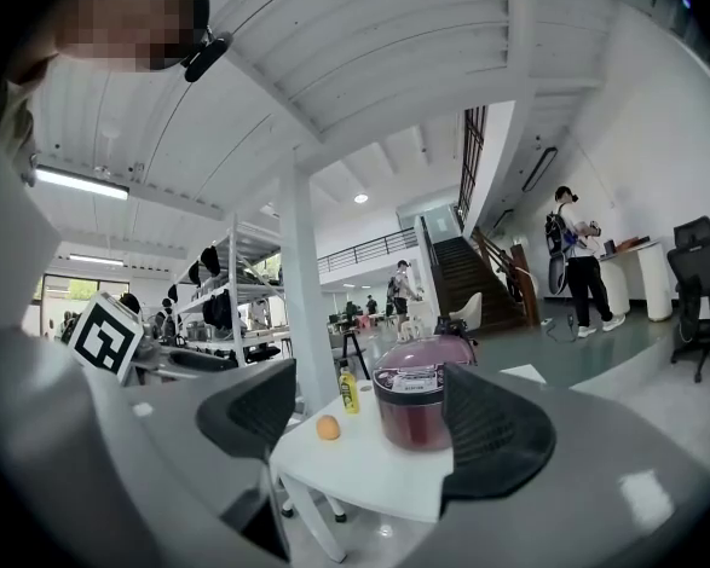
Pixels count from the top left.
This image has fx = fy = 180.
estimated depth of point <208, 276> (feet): 5.4
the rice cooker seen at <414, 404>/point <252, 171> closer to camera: rice cooker seen at <414, 404>
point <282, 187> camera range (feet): 5.4
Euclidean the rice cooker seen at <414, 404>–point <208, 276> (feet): 7.1
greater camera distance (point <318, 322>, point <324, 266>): point <324, 266>
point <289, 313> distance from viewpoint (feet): 4.8
